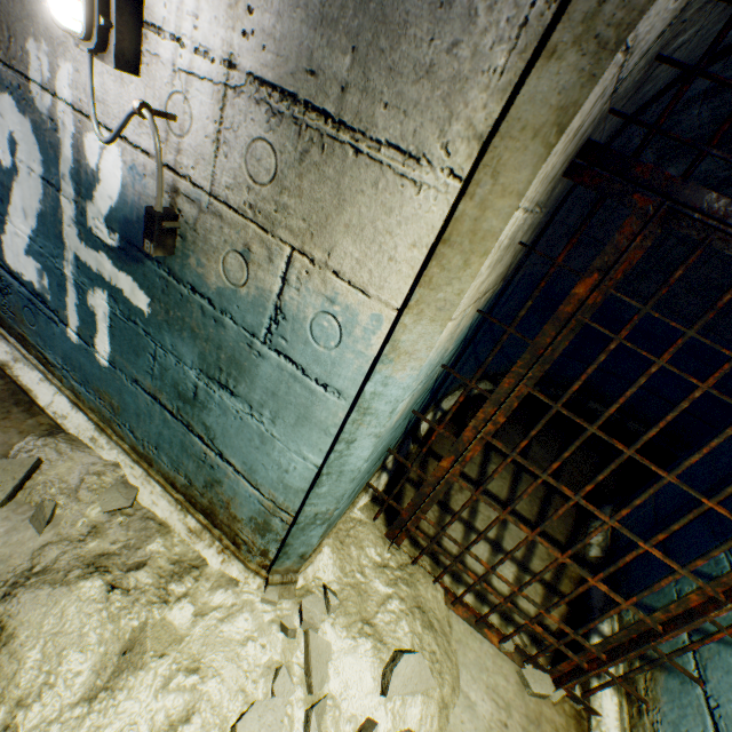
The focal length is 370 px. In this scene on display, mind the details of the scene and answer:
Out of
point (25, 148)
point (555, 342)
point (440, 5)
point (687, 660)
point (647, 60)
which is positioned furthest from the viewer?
point (687, 660)

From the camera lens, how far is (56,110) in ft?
4.35

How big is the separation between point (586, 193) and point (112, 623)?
3651 millimetres

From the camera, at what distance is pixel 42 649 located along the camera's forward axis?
4.23 feet

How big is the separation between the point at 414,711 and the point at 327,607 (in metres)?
0.54

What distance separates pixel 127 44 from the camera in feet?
3.32

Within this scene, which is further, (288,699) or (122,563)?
(122,563)

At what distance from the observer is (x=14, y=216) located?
1.71 metres

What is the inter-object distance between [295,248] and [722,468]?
9.48ft

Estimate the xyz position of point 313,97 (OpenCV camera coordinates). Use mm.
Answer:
(-124, -641, 875)

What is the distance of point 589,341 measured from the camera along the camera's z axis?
465cm

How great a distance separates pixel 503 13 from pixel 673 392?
5.76 meters

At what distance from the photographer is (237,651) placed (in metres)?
1.41

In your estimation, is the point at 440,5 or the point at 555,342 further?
the point at 555,342

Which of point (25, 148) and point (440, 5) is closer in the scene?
point (440, 5)

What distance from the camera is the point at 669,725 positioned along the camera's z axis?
5.33ft

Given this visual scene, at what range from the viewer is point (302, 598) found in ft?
5.63

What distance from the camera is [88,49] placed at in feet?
3.28

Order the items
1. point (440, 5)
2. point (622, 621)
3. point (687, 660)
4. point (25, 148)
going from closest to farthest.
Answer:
1. point (440, 5)
2. point (25, 148)
3. point (687, 660)
4. point (622, 621)

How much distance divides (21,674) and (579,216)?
4119mm

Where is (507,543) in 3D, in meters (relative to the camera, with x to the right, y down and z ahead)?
(1.02, 1.28, 2.64)

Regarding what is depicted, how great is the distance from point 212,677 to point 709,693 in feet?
6.74

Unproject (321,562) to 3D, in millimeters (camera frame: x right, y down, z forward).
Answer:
(-229, 1020, 1902)
